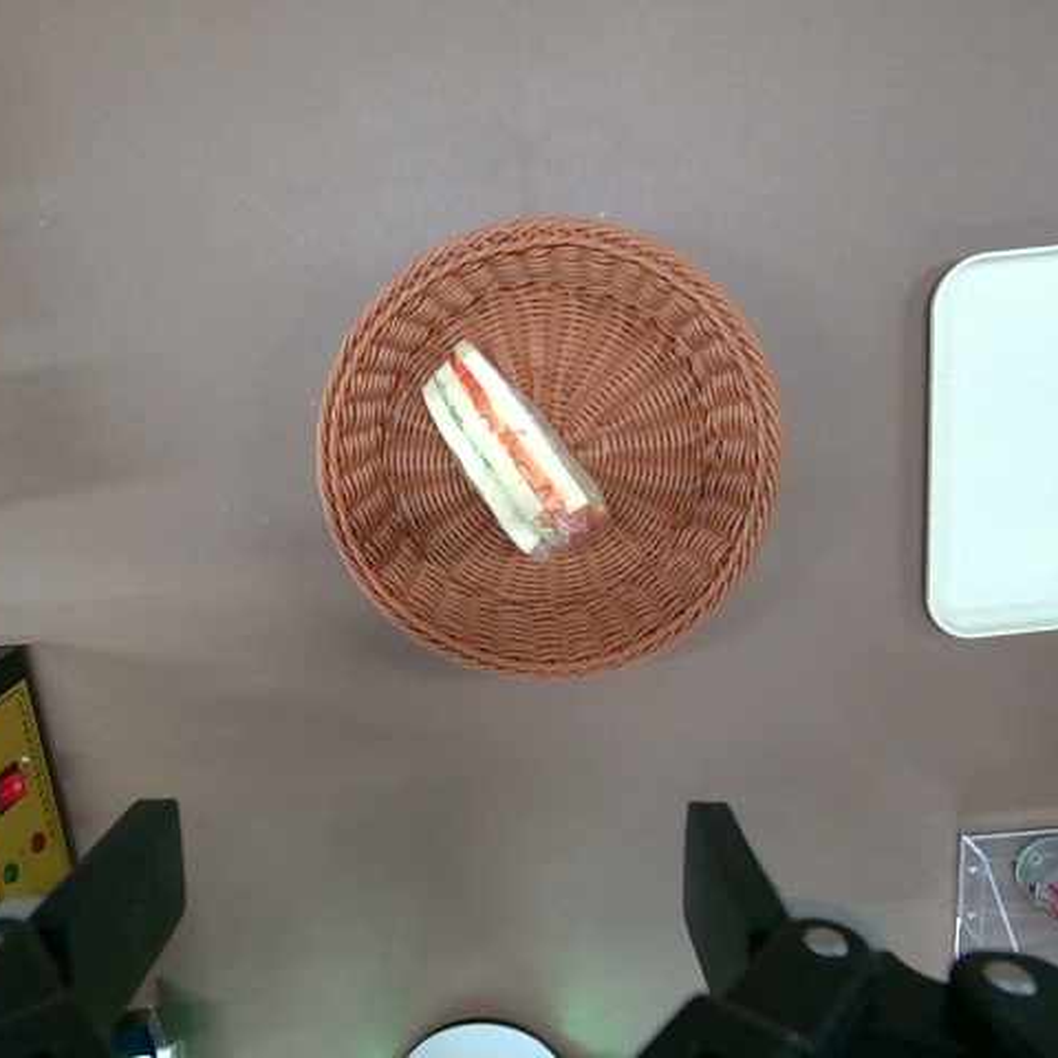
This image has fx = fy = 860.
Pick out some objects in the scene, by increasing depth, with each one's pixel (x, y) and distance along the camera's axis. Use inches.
plastic wrapped food: [536, 490]; 18.8 in
brown wicker basket: [640, 362]; 22.1 in

